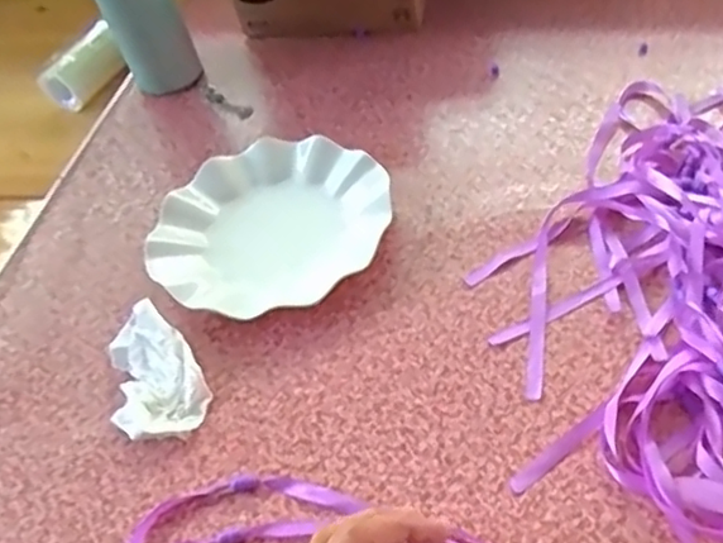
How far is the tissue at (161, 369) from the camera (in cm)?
49.4
